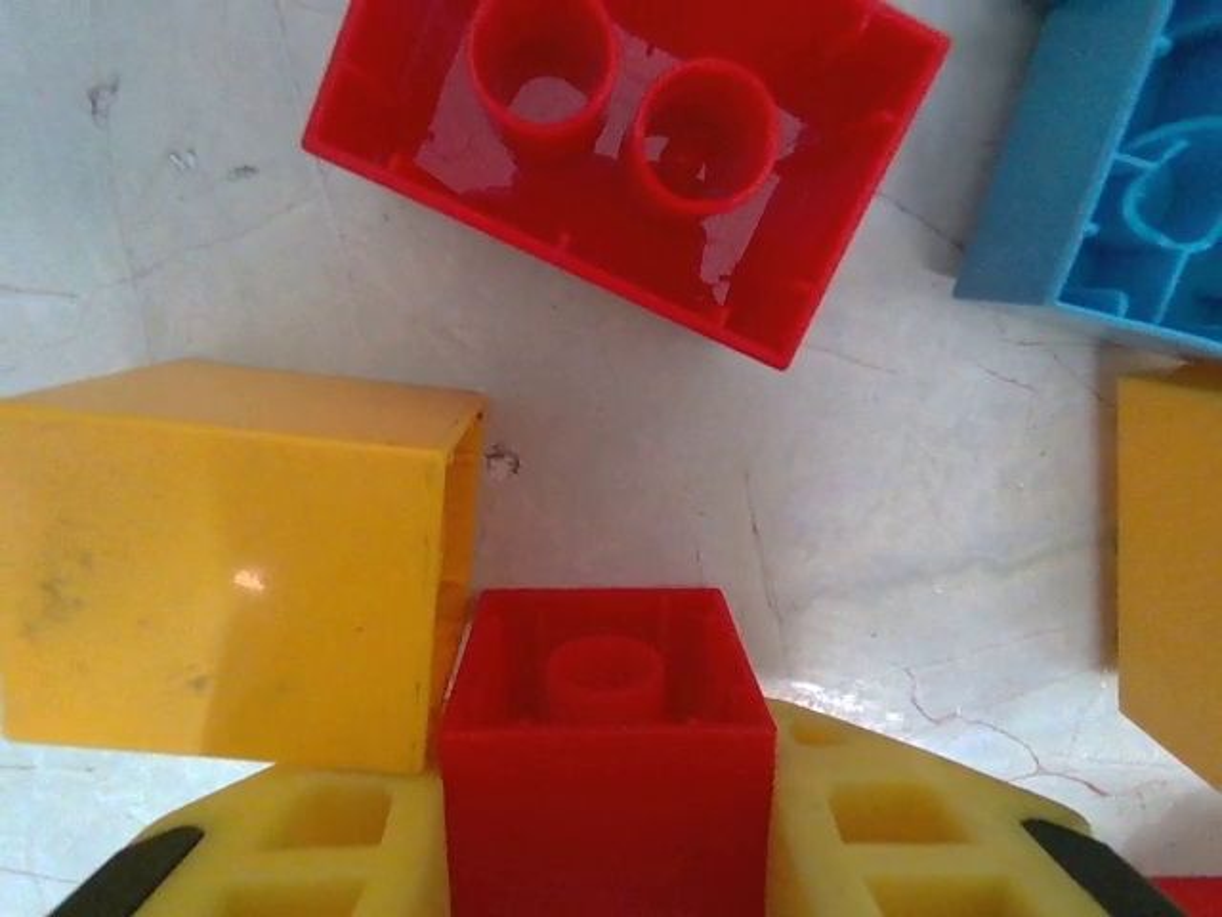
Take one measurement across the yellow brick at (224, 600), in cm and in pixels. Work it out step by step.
Real span ≈ 4.1 cm
Edge pixels: (211, 753), (246, 369)
Apparent span = √((246 - 211)² + (753 - 369)²) = 386 px
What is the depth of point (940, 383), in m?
0.095
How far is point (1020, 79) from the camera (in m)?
0.086
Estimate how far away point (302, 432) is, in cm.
6.3
